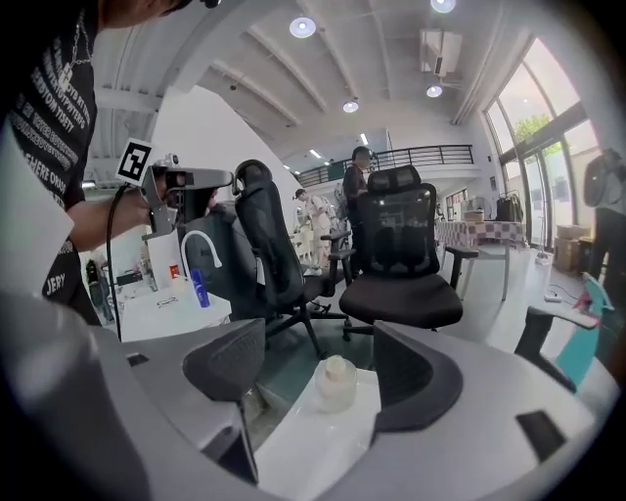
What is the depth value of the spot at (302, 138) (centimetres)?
Around 603 cm.
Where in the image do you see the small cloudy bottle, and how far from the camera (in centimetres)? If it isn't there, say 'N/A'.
(336, 385), 18 cm
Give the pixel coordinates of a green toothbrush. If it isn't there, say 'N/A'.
N/A
